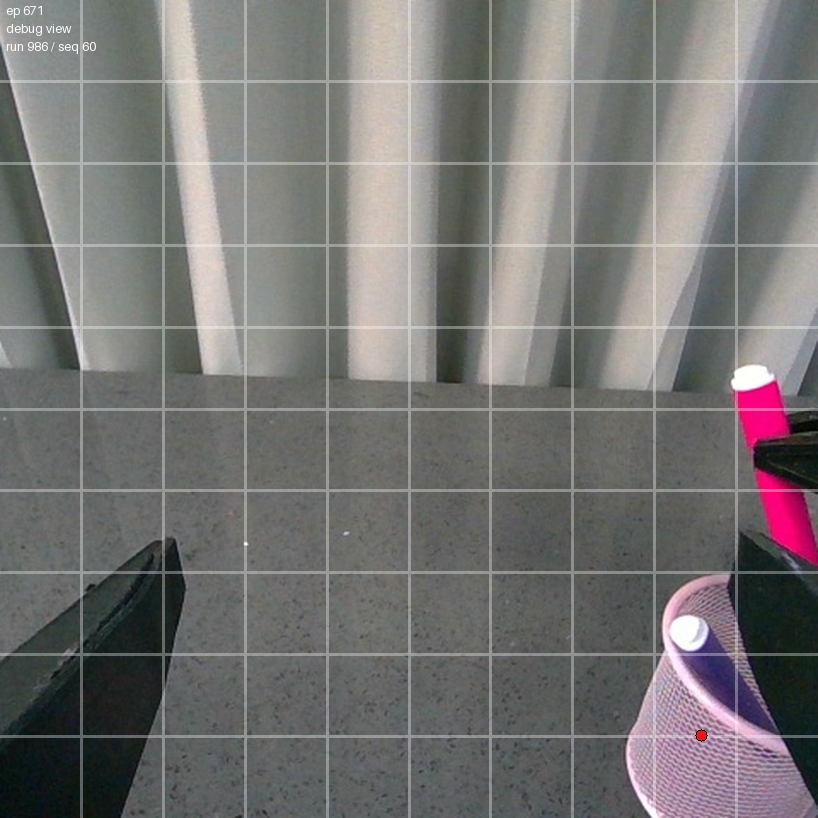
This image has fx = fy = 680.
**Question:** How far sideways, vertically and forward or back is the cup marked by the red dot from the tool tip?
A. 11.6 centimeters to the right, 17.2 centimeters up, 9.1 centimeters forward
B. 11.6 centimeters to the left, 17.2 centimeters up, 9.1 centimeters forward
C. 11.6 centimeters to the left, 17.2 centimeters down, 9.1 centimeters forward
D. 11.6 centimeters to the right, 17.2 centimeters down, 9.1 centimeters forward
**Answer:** D. 11.6 centimeters to the right, 17.2 centimeters down, 9.1 centimeters forward

